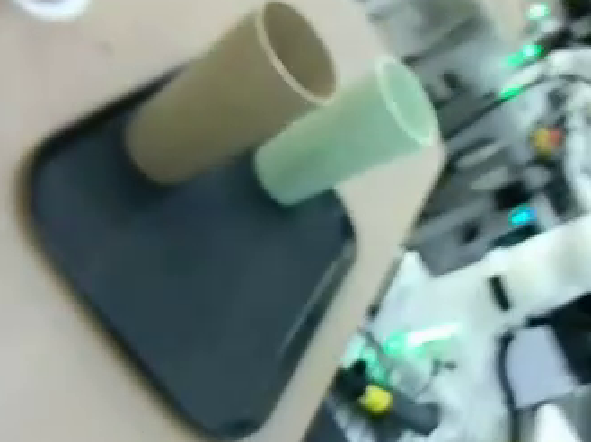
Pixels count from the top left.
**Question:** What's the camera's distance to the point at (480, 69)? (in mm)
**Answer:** The depth is 2255 millimetres.

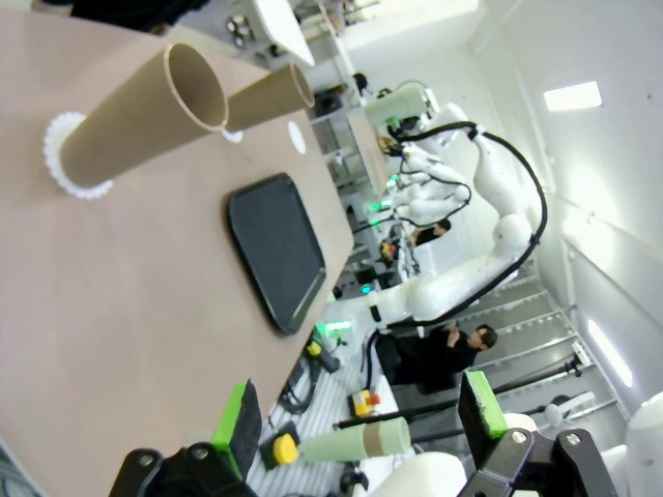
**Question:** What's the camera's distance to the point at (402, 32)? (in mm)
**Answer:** The depth is 3362 millimetres.

